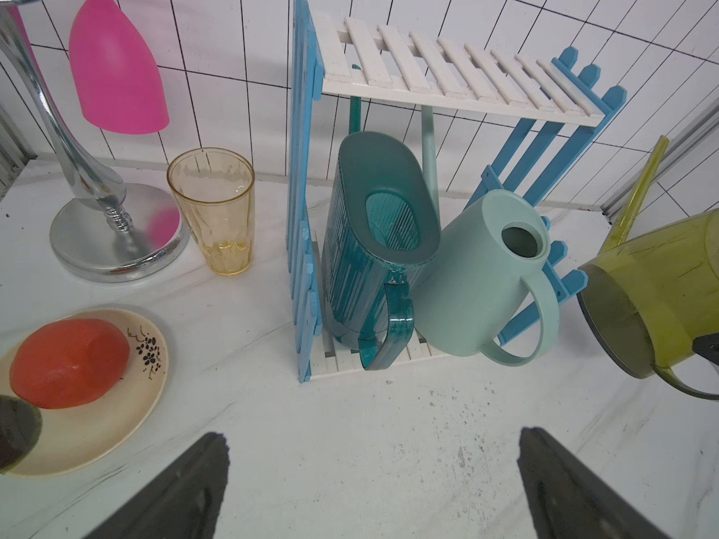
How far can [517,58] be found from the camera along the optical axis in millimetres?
310

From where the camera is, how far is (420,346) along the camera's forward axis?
15.91 inches

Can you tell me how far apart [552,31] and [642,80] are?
21.3 cm

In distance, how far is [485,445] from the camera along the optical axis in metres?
0.37

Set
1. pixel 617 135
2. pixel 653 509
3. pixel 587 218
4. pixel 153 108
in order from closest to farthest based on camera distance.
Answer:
pixel 153 108
pixel 653 509
pixel 617 135
pixel 587 218

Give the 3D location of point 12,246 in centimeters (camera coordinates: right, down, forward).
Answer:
(-42.2, -2.6, 36.7)

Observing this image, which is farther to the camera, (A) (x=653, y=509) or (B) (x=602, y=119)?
(A) (x=653, y=509)

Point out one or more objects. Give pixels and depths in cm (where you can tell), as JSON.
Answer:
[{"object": "orange-red fruit", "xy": [70, 359], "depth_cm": 26.2}, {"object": "translucent olive-green can", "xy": [663, 289], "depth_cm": 32.2}, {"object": "dark teal can", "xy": [364, 243], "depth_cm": 23.7}, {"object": "shelf rack", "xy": [430, 69]}, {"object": "pale mint can", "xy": [472, 289], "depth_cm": 32.3}]

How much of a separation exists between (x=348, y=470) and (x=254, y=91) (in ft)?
1.60

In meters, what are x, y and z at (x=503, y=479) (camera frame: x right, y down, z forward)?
(0.169, 0.231, 0.355)

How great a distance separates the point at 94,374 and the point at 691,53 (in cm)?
91.2

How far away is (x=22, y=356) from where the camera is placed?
0.842 feet

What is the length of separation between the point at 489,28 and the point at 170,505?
0.57 m

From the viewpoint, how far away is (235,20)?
1.254ft

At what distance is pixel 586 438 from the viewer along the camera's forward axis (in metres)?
0.41

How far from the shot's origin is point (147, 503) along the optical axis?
6.8 centimetres

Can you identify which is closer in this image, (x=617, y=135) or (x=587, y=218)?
(x=617, y=135)

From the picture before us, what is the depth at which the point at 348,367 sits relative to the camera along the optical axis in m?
0.37
